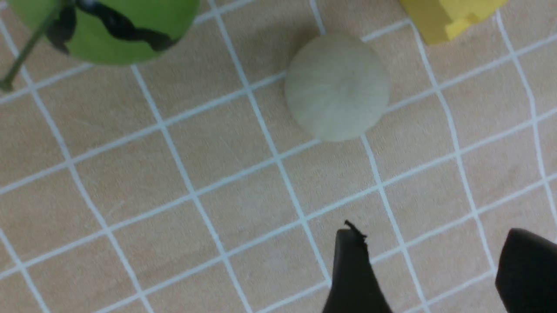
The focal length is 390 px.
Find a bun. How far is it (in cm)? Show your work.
Location: (337, 87)
Opposite edges: (305, 44), (367, 130)
Span in pixels = sqrt((367 - 305)^2 + (130 - 44)^2) = 106 px
True span ≈ 5.5 cm
Distance = focal length * true span / span in pixels = 390 * 5.5 / 106 = 20.2 cm
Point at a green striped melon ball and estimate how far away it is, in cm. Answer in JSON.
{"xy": [105, 26], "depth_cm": 13.4}
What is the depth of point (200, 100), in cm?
20.3
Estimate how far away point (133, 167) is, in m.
0.203
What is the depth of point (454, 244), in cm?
23.1
